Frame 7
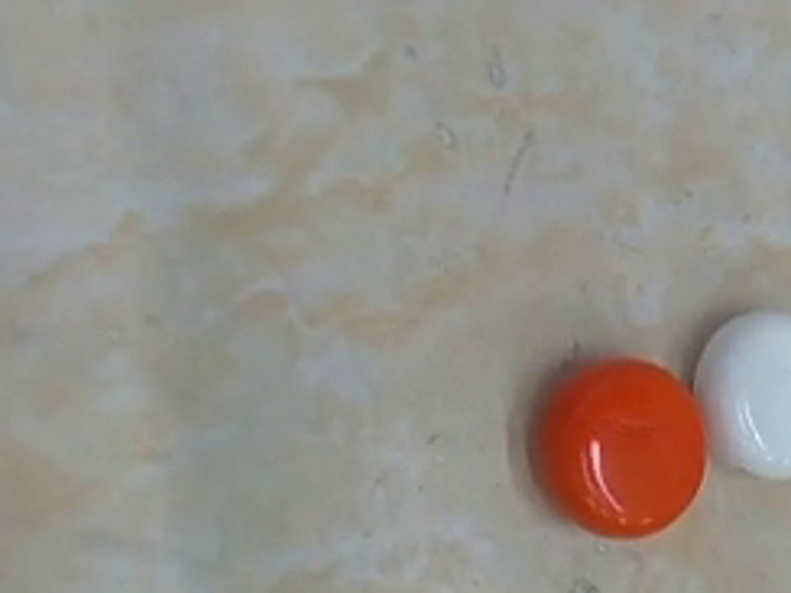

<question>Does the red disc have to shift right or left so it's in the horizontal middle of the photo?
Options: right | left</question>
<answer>left</answer>
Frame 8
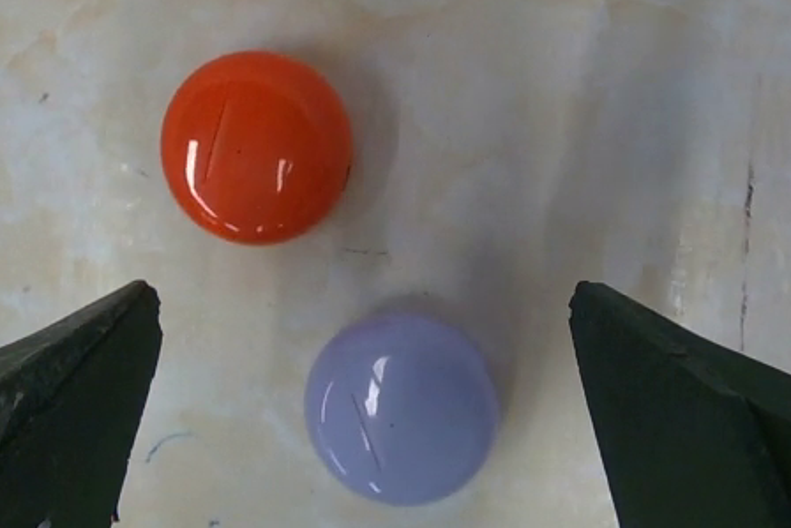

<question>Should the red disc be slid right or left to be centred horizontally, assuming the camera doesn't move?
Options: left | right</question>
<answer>right</answer>
